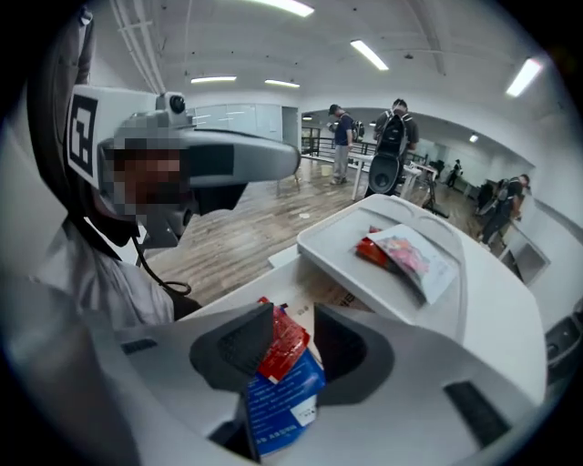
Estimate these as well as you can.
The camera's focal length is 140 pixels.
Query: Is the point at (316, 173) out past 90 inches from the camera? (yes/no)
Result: yes
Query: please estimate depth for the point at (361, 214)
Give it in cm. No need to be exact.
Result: 20 centimetres
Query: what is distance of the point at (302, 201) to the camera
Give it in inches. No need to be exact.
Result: 83 inches
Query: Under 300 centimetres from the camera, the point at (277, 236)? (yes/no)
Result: yes
